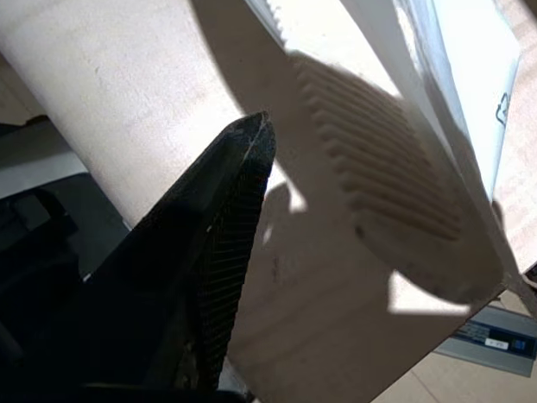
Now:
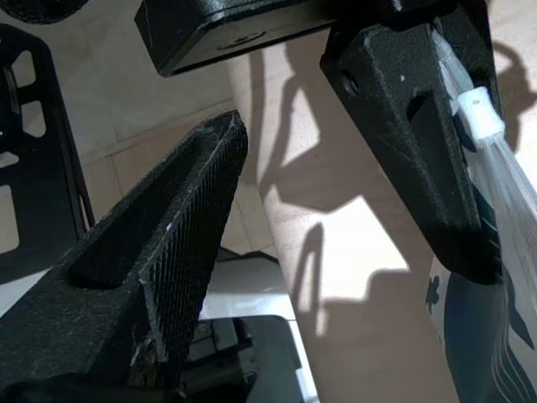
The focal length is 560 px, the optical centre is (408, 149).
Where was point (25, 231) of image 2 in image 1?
out of view
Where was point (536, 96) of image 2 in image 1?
out of view
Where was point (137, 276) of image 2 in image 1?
on the gripper
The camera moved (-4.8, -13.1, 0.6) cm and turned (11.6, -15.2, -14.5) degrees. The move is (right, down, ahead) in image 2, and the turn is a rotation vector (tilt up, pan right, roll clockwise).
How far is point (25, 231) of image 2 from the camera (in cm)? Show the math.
Same point in image 1: out of view, so can't triangulate
Depth by eye ≈ 43.3 cm
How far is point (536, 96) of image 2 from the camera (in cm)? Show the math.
Same point in image 1: out of view, so can't triangulate
Depth by eye ≈ 31.2 cm
